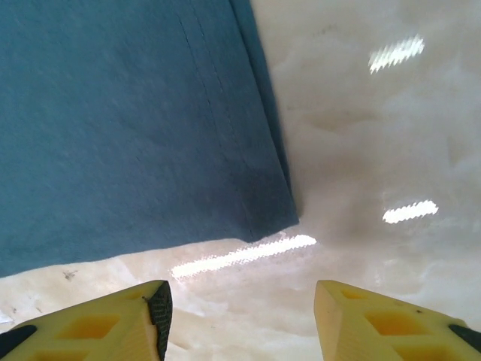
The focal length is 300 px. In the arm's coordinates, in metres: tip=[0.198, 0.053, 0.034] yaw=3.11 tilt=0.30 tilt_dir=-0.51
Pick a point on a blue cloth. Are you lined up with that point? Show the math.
Blue cloth: pixel (140, 141)
Going straight down, the gripper lands at: (260, 251)
Offset right in the picture ≈ -0.047 m
Offset up in the picture ≈ 0.043 m
Picture right, in the arm's axes = (cos(yaw), sin(yaw)) = (cos(3.11), sin(3.11)) = (-1.000, 0.032)
Picture up, in the arm's axes = (-sin(yaw), cos(yaw)) = (-0.032, -1.000)
Move = offset right × picture right + offset up × picture up = -0.047 × (-1.000, 0.032) + 0.043 × (-0.032, -1.000) = (0.046, -0.045) m
Goal = tip + move = (0.198, 0.053) + (0.046, -0.045) = (0.244, 0.008) m
Length of the move = √(0.046² + (-0.045)²) = 0.064 m
Lined up (within 0.02 m)? 0.064 ≥ 0.02, so no
